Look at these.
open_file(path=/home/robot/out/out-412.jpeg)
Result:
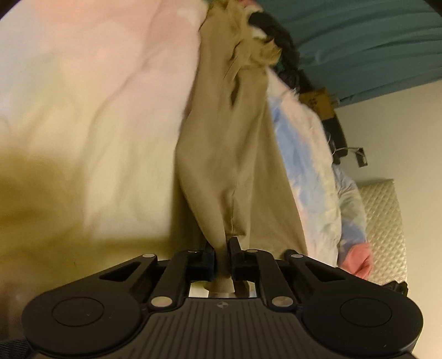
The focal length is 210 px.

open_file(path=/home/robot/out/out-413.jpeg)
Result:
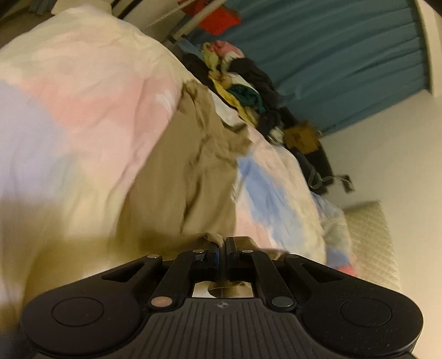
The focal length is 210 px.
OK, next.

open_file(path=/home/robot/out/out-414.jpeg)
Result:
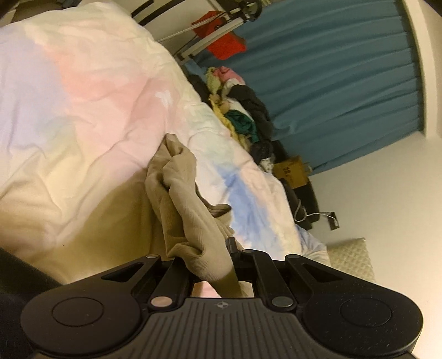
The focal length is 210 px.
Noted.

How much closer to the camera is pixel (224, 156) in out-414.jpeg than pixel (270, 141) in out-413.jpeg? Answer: 78.5 centimetres.
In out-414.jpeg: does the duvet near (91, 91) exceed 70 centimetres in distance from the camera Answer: No.
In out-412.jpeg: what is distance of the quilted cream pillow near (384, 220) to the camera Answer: About 121.0 centimetres.
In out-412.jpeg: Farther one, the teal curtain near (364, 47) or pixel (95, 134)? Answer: The teal curtain near (364, 47).
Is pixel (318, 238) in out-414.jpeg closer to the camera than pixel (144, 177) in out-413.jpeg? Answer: No.
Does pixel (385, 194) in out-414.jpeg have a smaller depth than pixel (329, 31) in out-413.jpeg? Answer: No.
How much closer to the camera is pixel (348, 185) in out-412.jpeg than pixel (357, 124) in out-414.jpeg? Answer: 54.5 centimetres.
